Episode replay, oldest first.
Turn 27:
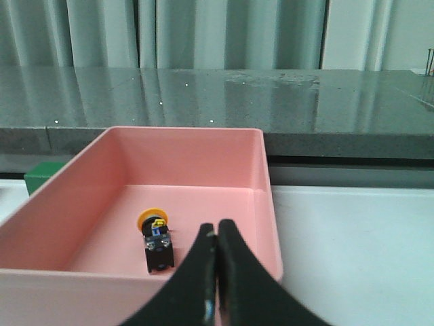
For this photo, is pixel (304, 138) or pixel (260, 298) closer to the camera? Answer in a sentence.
Between pixel (304, 138) and pixel (260, 298), the one more in the foreground is pixel (260, 298).
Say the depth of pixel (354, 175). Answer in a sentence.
Seen from the camera, pixel (354, 175) lies at a depth of 0.530 meters.
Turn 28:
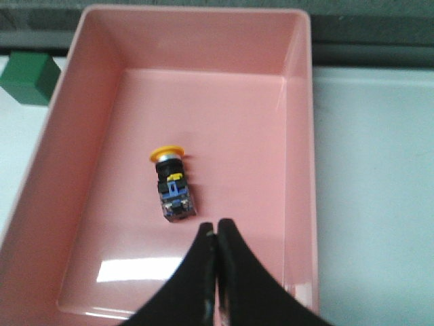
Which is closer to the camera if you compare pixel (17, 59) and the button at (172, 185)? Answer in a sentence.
In the depth comparison of pixel (17, 59) and the button at (172, 185), the closer one is the button at (172, 185).
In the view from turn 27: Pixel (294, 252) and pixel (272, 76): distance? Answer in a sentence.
The vector from pixel (294, 252) to pixel (272, 76) has a length of 0.641 meters.
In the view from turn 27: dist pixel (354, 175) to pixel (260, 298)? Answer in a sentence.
The actual distance between pixel (354, 175) and pixel (260, 298) is close to 0.505 meters.
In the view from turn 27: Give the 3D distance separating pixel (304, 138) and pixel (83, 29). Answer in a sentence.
The Euclidean distance from pixel (304, 138) to pixel (83, 29) measures 0.902 meters.
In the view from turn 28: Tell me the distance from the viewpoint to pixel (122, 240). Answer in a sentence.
Pixel (122, 240) lies at roughly 0.346 meters from the camera.
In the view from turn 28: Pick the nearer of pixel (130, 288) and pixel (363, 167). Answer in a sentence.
The nearer to the camera, of pixel (130, 288) and pixel (363, 167), is pixel (130, 288).
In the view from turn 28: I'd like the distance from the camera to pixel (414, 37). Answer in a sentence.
The camera's distance to pixel (414, 37) comes out to 0.366 meters.
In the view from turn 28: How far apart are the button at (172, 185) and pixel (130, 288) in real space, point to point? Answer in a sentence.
The distance of the button at (172, 185) from pixel (130, 288) is about 0.107 meters.
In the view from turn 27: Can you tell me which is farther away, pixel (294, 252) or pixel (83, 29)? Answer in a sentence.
Out of pixel (294, 252) and pixel (83, 29), the one further from the camera is pixel (83, 29).
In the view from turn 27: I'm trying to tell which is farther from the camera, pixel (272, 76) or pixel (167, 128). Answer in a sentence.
From the camera's viewpoint, the farther of pixel (272, 76) and pixel (167, 128) is pixel (272, 76).
